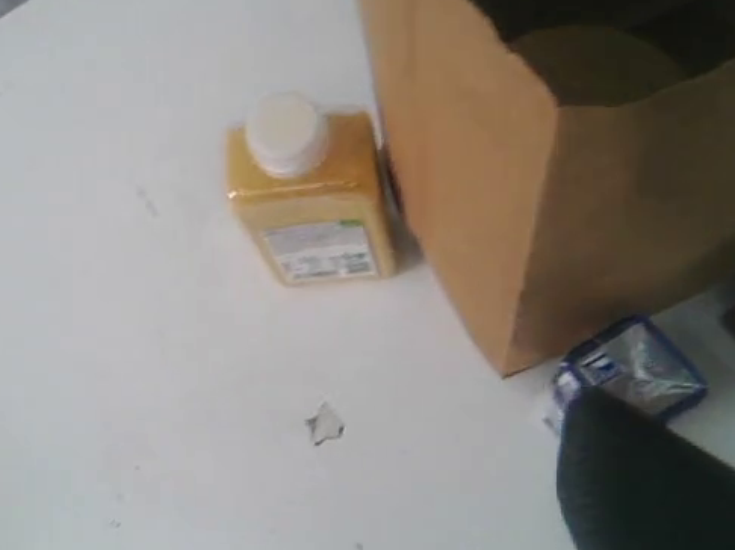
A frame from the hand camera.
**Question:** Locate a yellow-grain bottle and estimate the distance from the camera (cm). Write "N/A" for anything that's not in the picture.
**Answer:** (304, 194), 38 centimetres

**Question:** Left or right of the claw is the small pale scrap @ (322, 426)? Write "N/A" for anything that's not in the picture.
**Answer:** Confirmed: right.

